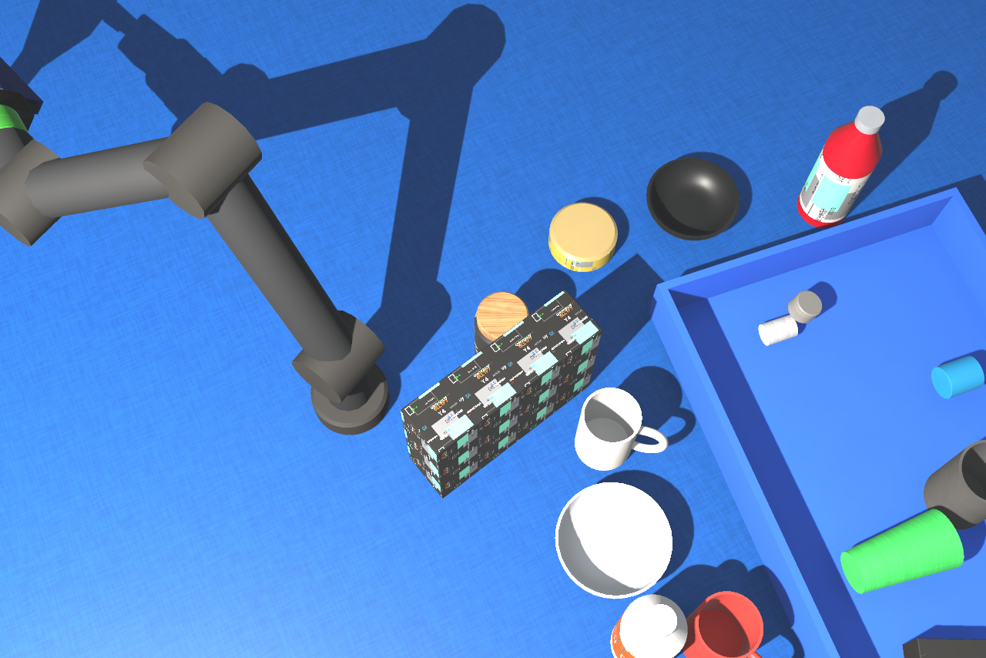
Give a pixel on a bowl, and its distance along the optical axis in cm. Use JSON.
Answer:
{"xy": [613, 540], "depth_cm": 125.8}

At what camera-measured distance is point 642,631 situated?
1094mm

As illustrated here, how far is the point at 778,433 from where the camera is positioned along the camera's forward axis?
4.307ft

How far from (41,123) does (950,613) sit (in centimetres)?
127.9

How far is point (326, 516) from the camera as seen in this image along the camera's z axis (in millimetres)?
1270

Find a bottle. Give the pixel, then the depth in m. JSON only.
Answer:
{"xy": [649, 629], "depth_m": 1.073}

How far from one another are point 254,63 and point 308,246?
0.978 ft

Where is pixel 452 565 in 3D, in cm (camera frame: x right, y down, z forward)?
(-4.5, 26.5, 124.9)

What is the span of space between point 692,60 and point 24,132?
0.878 metres

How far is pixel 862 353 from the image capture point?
53.36 inches

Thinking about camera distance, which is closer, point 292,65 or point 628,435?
point 628,435

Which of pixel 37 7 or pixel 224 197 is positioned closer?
pixel 224 197

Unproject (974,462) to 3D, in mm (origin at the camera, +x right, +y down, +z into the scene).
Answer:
(546, 151, 1261)

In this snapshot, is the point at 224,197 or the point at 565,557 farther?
the point at 565,557

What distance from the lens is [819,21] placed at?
1563mm

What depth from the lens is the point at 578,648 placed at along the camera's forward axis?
1.214 metres

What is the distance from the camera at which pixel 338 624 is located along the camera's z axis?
1.222 metres

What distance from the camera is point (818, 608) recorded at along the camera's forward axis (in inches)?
48.46

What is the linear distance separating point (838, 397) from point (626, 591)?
35.7 cm
